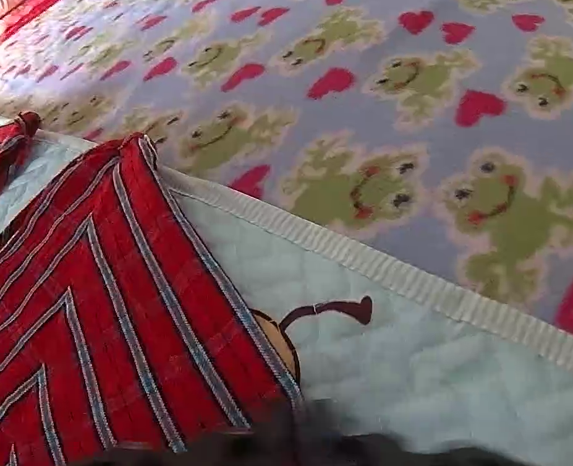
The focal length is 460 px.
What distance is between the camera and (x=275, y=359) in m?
0.138

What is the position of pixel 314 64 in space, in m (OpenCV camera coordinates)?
(0.016, -0.100, 0.261)

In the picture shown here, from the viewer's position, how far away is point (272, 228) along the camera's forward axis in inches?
6.98

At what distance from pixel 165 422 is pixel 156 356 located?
0.025m

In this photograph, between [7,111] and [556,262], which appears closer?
[556,262]

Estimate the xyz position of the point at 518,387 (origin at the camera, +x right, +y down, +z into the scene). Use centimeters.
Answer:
(6.5, 4.1, 11.3)

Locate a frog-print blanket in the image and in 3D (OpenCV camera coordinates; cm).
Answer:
[486, 82], at (9.9, -7.9, 21.1)

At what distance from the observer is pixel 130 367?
150mm

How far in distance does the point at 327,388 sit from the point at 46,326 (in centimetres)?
12.3

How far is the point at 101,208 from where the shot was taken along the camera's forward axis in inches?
8.36

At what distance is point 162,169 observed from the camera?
0.738 ft

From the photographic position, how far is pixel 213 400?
134mm

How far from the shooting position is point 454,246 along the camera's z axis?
0.151m

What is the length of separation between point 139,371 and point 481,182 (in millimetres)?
143

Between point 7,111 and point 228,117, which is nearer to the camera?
point 228,117

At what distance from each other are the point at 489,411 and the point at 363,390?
0.037m

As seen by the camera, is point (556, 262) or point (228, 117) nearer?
point (556, 262)

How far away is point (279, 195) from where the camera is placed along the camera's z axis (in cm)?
19.1
